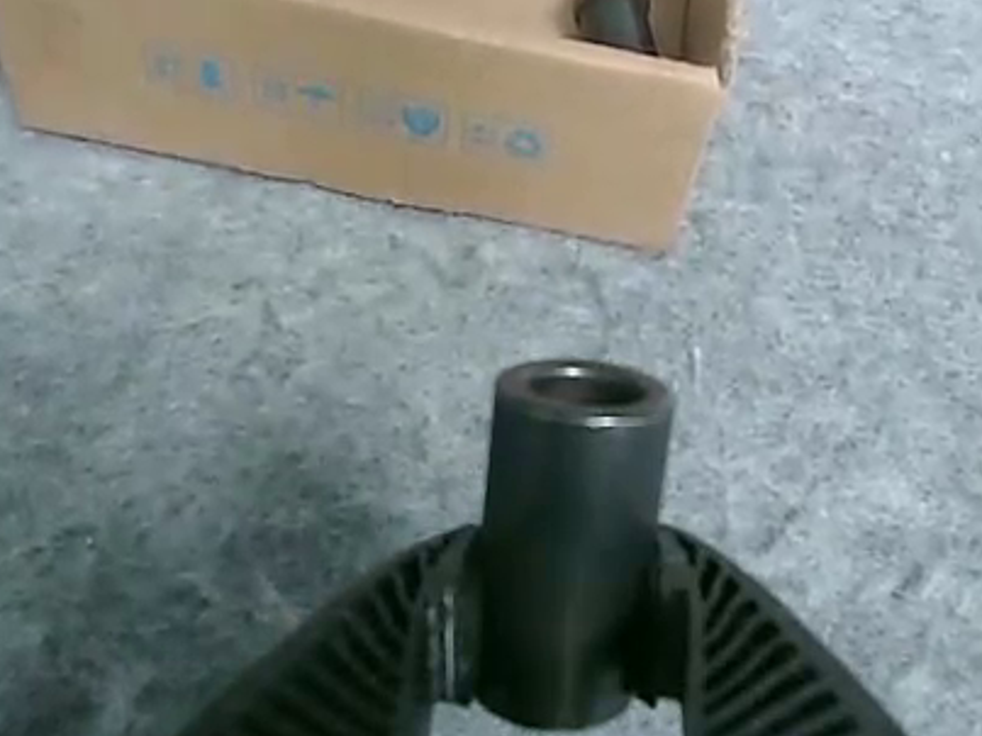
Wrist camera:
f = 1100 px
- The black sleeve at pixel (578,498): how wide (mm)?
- Around 18 mm.
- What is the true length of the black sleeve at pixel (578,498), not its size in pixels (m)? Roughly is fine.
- Around 0.04 m.
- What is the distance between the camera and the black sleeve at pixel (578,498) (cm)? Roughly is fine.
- Around 11 cm.
